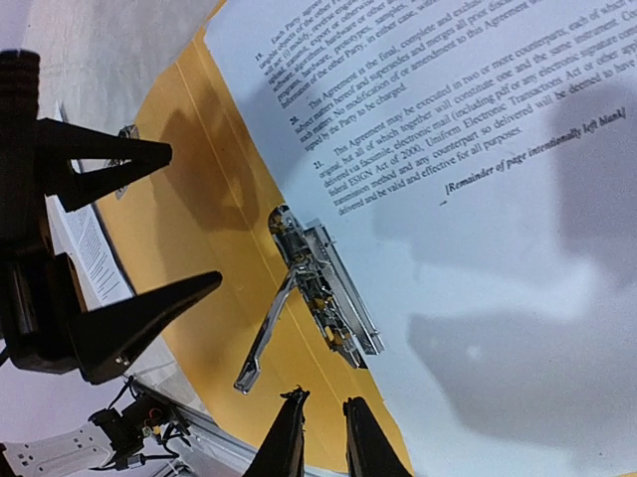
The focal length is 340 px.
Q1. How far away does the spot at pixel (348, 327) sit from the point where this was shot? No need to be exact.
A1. Around 0.17 metres.

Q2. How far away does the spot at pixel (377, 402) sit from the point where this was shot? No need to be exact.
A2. Around 0.18 metres.

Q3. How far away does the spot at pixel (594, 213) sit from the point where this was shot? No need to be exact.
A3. Around 0.09 metres.

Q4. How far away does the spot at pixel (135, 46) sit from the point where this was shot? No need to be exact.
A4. Around 0.19 metres.

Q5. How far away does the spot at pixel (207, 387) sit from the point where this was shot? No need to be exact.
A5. Around 0.32 metres.

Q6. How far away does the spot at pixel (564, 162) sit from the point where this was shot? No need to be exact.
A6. Around 0.09 metres.

